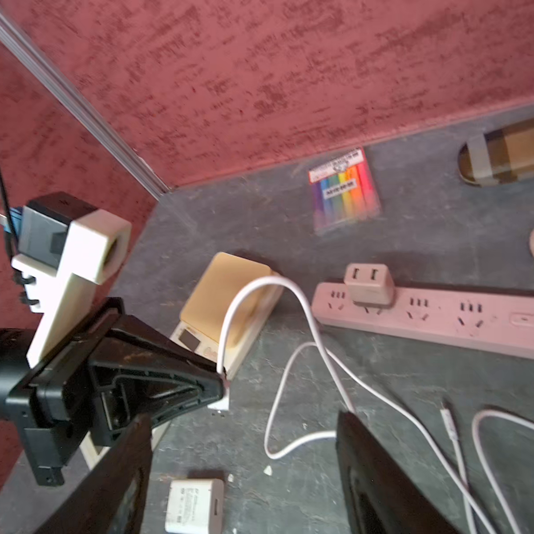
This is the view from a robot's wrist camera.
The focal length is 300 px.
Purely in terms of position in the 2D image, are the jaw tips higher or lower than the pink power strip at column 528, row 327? lower
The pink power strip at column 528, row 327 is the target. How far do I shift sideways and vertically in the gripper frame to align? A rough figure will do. 24 centimeters to the right; 7 centimeters down
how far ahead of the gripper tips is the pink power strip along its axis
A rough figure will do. 14 centimeters
